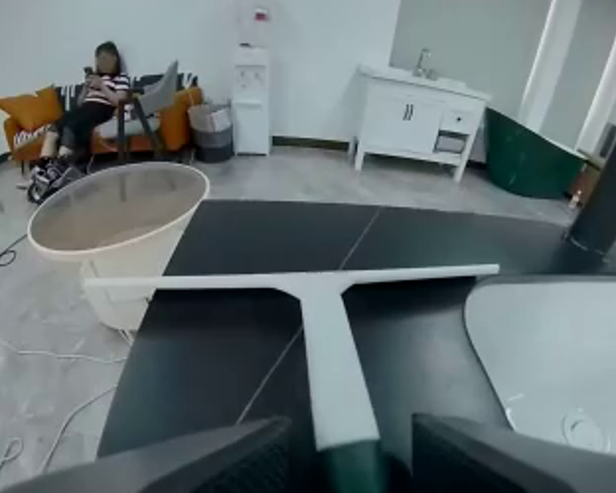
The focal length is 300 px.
foreground pick, the surface at 182,348 vs the surface at 372,279: The surface at 182,348
Euclidean the surface at 182,348–the surface at 145,36: 3.0 meters
spatial distance the surface at 372,279 to the surface at 251,60: 2.4 meters
depth at the surface at 145,36: 2.1 meters
